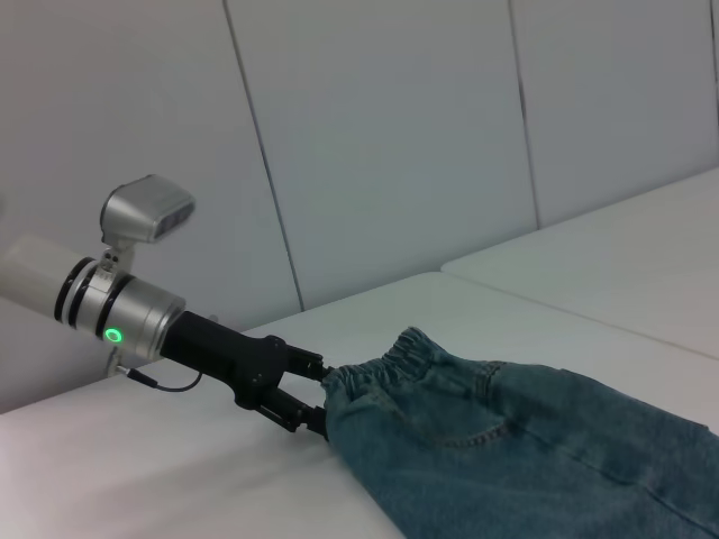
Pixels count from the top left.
> Checking: how far is point (639,42) from point (6,219)? Report lengths in inches. Roughly is fine.
Roughly 36in
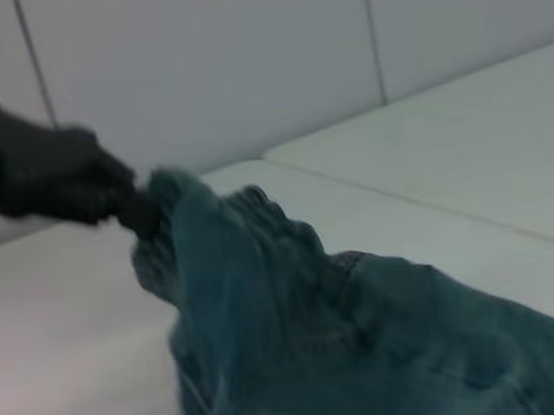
> Checking: how far is point (155,106) from point (137,127)? Report lengths in inches. Roughly is fine.
Roughly 1in
